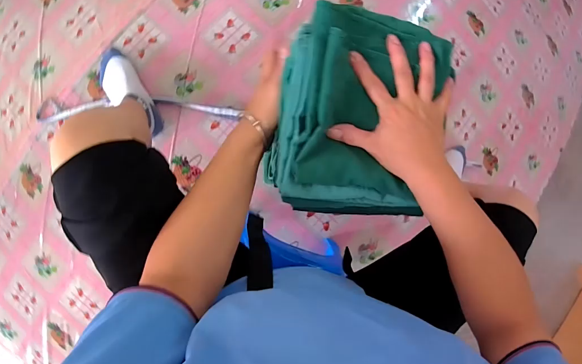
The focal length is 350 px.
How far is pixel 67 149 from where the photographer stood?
0.973 feet

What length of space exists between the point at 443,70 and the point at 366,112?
117 mm

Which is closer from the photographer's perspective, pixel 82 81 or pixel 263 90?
pixel 263 90

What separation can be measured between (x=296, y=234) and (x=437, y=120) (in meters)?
0.505

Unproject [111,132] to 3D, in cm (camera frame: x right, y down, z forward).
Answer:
(-19.1, -5.1, 33.0)

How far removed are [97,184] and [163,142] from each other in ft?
1.502

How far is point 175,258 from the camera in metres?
0.321

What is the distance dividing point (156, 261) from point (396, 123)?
0.293 meters

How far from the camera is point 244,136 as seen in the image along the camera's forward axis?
0.382m

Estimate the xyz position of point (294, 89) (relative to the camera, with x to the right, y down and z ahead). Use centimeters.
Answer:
(0.4, -10.2, 37.2)

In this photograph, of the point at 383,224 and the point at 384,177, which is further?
the point at 383,224

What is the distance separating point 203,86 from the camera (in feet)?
2.453

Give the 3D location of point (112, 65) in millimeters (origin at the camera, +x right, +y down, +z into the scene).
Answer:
(-395, -254, 660)

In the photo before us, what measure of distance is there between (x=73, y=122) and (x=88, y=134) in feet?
0.105

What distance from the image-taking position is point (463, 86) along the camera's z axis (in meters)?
0.870

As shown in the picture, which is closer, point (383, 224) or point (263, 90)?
point (263, 90)

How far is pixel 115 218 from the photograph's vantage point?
0.310 m

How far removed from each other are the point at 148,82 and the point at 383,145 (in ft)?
1.923

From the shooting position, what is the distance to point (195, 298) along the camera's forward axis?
12.73 inches

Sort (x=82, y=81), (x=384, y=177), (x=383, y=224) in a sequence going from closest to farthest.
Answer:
(x=384, y=177), (x=82, y=81), (x=383, y=224)

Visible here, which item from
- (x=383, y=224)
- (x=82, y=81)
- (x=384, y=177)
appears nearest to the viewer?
(x=384, y=177)

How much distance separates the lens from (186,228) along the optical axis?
335 millimetres

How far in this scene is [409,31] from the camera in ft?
1.237
